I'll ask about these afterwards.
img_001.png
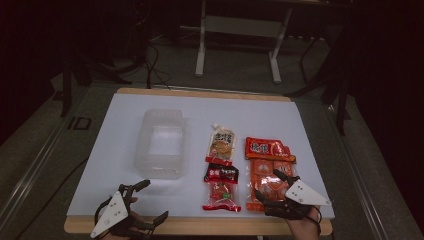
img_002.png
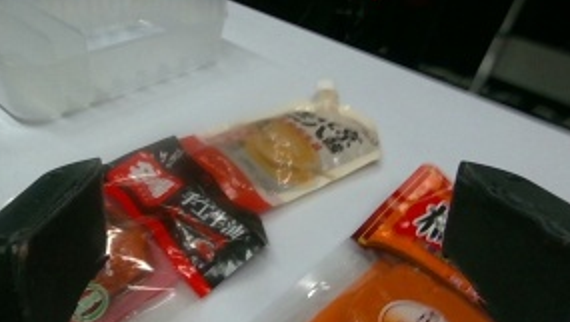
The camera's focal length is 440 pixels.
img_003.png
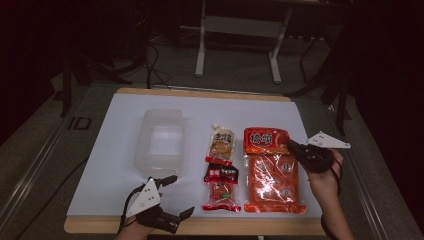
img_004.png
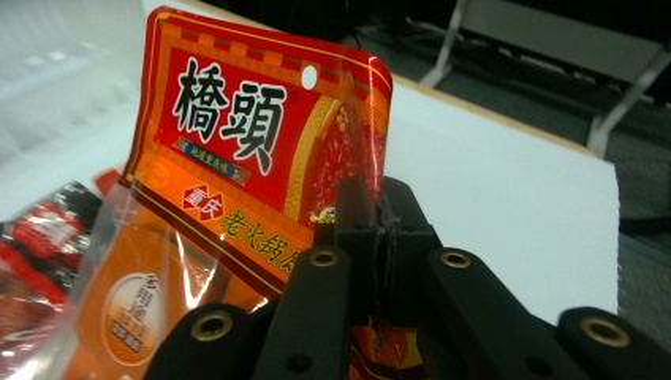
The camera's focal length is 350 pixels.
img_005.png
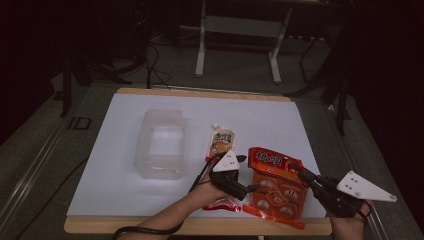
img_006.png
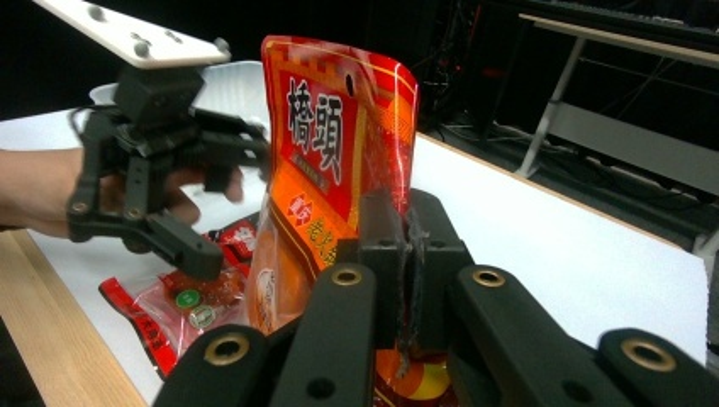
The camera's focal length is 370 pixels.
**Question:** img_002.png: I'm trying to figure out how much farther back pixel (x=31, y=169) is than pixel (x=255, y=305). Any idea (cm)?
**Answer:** 4.5 cm

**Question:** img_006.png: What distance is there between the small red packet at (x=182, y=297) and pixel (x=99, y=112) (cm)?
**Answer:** 14.9 cm

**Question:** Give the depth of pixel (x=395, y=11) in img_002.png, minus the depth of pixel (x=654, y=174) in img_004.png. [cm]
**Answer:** 69.4 cm

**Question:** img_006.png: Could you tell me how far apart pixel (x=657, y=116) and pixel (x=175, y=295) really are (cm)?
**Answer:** 195.8 cm

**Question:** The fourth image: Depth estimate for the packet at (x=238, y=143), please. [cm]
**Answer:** 15.4 cm

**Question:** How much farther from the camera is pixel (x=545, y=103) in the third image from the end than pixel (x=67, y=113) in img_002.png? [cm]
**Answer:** 133.5 cm

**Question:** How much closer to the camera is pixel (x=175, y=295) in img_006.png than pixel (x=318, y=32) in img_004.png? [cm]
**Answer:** 132.3 cm

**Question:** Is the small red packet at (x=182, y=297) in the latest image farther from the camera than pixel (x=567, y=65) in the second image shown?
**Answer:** no

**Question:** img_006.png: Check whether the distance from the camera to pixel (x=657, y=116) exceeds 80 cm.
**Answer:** yes

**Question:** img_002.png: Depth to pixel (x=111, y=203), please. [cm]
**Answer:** 23.4 cm

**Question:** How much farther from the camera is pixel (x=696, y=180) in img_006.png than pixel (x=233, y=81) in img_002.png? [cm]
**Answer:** 101.0 cm

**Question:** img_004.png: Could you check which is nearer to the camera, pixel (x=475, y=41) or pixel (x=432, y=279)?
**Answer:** pixel (x=432, y=279)

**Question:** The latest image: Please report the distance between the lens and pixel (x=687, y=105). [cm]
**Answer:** 149.1 cm

